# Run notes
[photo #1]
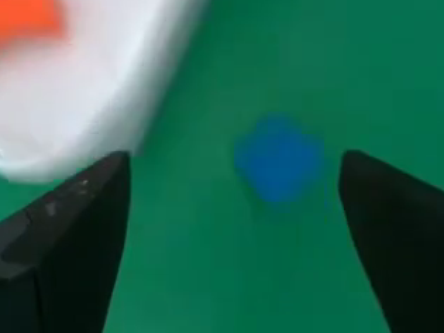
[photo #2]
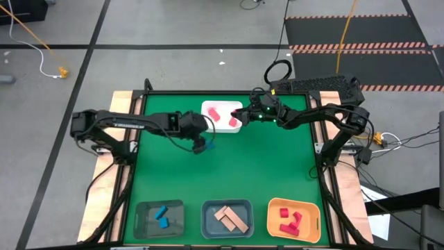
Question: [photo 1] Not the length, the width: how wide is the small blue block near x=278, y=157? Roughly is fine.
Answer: About 4 cm

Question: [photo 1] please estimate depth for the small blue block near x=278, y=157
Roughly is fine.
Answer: About 22 cm

